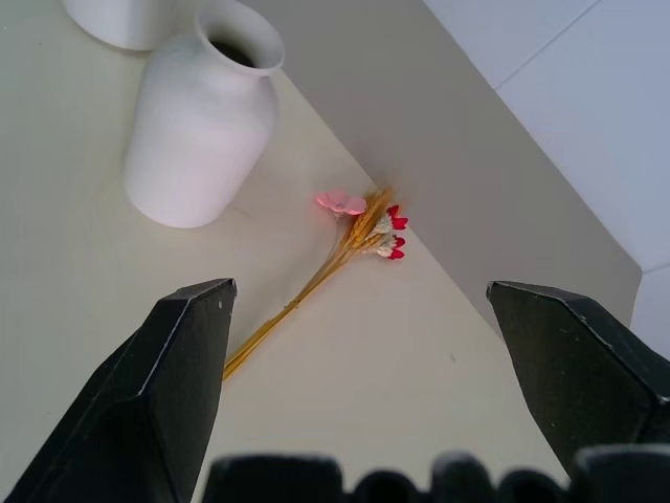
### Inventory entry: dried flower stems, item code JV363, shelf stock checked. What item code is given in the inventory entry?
The item code is JV363.

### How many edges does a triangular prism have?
A triangular prism has nine edges.

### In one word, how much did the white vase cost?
Unknown

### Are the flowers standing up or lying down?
The flowers are lying down on the flat surface.

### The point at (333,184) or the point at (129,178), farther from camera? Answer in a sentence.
That's the point at (333,184).

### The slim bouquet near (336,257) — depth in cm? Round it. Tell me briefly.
Close to 39 centimeters.

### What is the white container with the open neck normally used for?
It is normally used for holding flowers.

